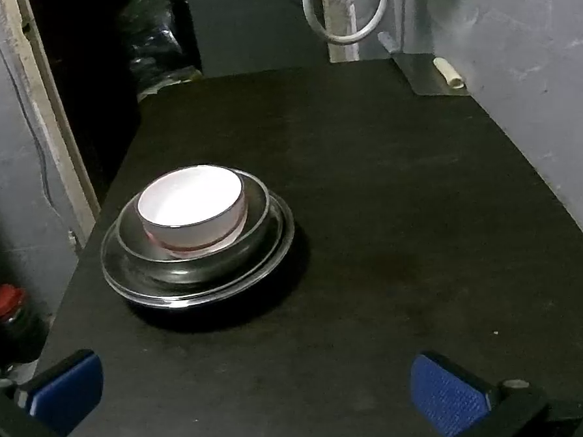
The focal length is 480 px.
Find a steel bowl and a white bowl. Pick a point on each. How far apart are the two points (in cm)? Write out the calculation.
Steel bowl: pixel (151, 260), depth ≈ 35.4 cm
White bowl: pixel (191, 207), depth ≈ 37.2 cm
Difference across the image ≈ 4.9 cm
Depth difference = 37.2 - 35.4 = 1.8 cm
Straight-line distance = √(difference across the image² + depth difference²) = √(4.9² + 1.8²) = 5.2 cm
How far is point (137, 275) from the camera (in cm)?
38.0
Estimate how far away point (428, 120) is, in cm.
58.3
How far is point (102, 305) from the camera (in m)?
0.407
